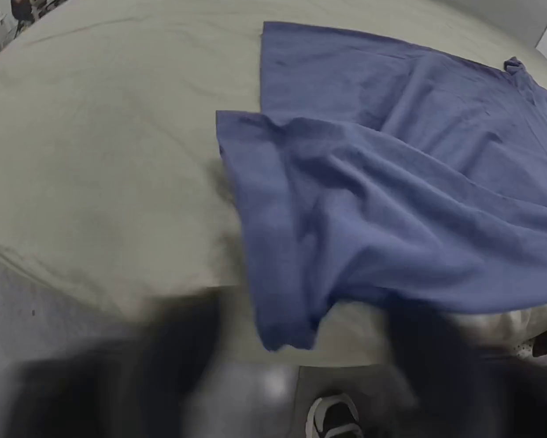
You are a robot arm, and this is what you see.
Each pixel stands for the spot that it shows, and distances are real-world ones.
[request] Any idea how far point (431, 96) is from point (432, 1)? A rough figure will do. Use a full sentence.
[reply] The estimated distance from point (432, 1) to point (431, 96) is 0.64 m.
[request] depth from camera for point (432, 1)
A rough figure will do. Use a full sentence.
[reply] From the lens, point (432, 1) is about 0.44 m away.
[request] I want the one farther from the camera, point (234, 50) or point (123, 266). Use a full sentence.
[reply] For point (234, 50) versus point (123, 266), the deeper object is point (234, 50).
[request] Give the depth of point (510, 210) relative to the camera. A rough figure will do. Use a full sentence.
[reply] From the viewpoint of this photo, point (510, 210) is 0.15 m away.
[request] I need to know which is nearer the camera, point (514, 211) or point (431, 96). Use a full sentence.
[reply] When point (514, 211) and point (431, 96) are compared by distance to the camera, the closer is point (514, 211).
[request] Say the depth of point (363, 229). A rough figure will do. Use a full sentence.
[reply] Measured from the camera, point (363, 229) is 0.14 m away.
[request] how far apart point (234, 50) and point (514, 211)
A rough figure will do. Use a full sentence.
[reply] From point (234, 50) to point (514, 211) it is 0.32 m.
